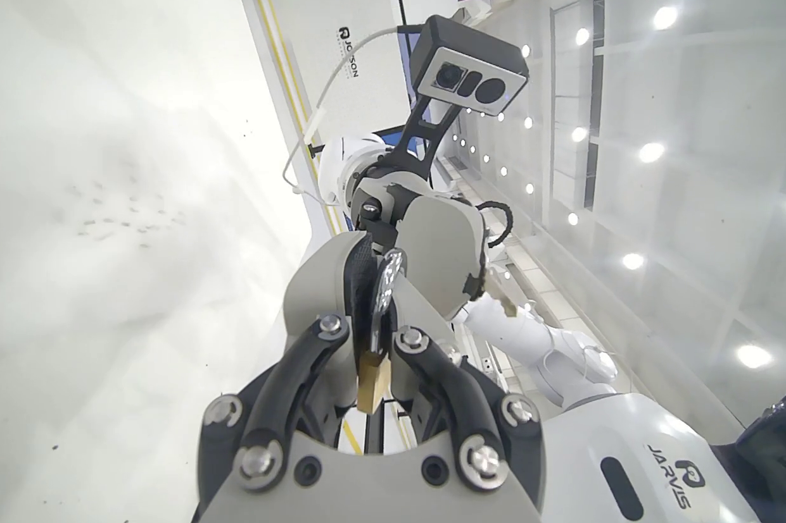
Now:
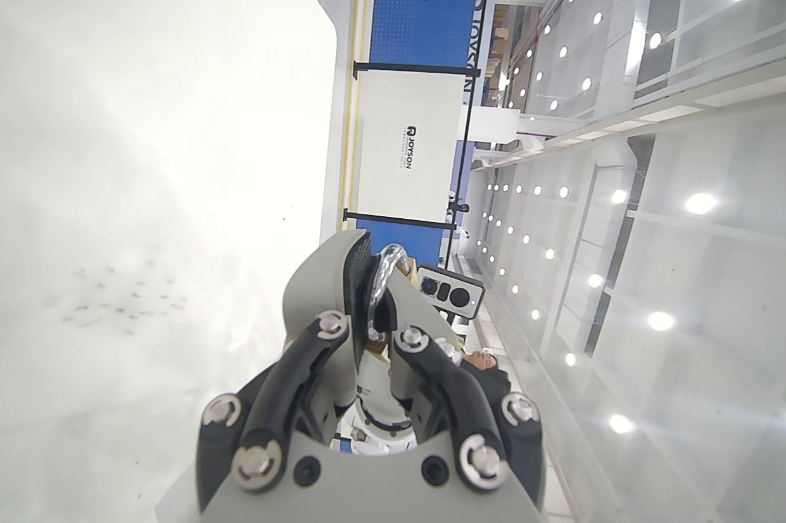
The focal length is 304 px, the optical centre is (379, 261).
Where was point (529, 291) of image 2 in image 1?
[517, 168]
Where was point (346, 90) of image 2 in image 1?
[258, 11]
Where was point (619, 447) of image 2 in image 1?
[636, 281]
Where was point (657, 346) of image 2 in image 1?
[652, 178]
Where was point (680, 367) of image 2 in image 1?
[678, 190]
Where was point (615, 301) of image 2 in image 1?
[604, 148]
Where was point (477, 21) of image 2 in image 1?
out of view
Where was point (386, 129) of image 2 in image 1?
[317, 41]
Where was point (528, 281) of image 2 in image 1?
[514, 158]
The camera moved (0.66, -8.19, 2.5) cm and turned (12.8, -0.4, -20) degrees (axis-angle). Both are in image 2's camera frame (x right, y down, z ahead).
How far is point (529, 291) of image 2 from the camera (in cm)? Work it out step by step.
Match in image 1: (517, 168)
Lens distortion: small
Without the rotation = (517, 168) rotated by (-12.8, 0.4, 20) degrees = (528, 288)
Disparity in y = 288 − 291 = -3 px, too small to triangulate
Estimated depth ≈ 657.6 cm
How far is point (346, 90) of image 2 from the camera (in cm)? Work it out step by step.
Match in image 1: (258, 11)
Lens distortion: too large to triangulate
Estimated depth ≈ 263.9 cm
